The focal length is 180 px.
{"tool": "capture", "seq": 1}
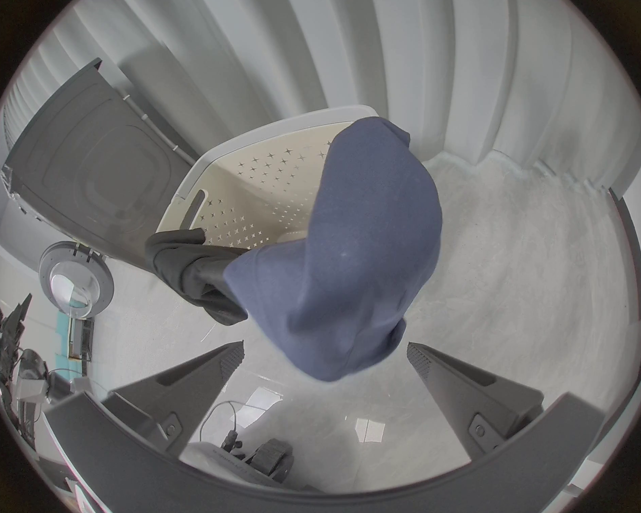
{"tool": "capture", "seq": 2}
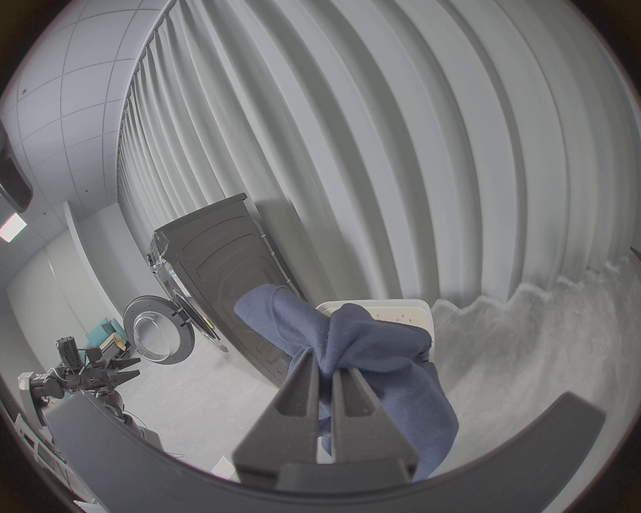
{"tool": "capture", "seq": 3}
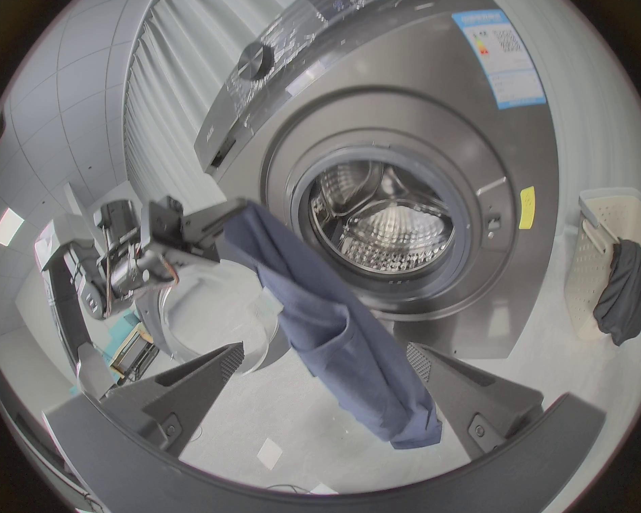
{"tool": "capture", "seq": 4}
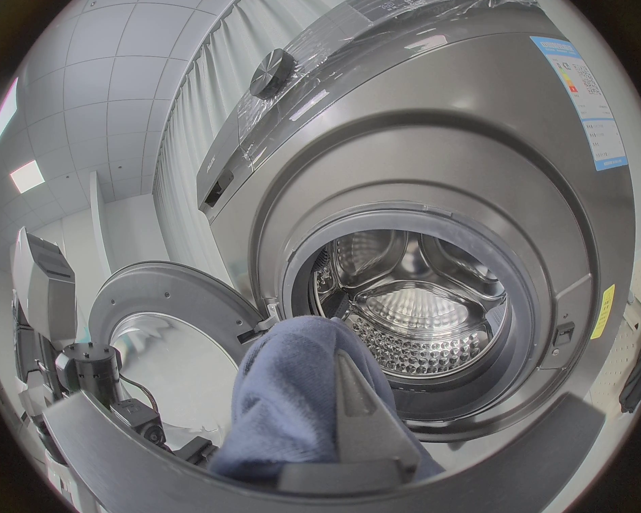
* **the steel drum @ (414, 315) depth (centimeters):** 43.6
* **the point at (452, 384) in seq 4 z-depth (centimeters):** 19.7
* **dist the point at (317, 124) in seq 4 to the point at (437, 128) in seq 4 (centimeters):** 9.8
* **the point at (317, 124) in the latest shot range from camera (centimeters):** 13.5
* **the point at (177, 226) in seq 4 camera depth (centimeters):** 207.2
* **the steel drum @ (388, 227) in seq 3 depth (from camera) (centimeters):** 57.2
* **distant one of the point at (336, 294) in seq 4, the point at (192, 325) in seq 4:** point at (336, 294) in seq 4
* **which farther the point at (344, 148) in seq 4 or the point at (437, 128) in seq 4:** point at (344, 148) in seq 4
